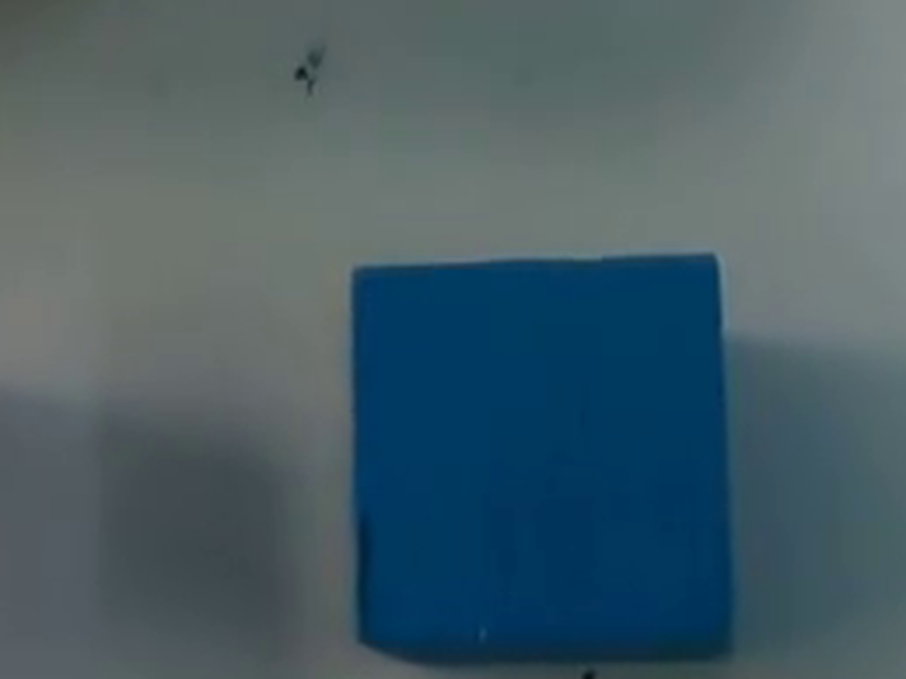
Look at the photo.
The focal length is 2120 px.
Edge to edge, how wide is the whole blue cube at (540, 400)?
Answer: 0.049 m
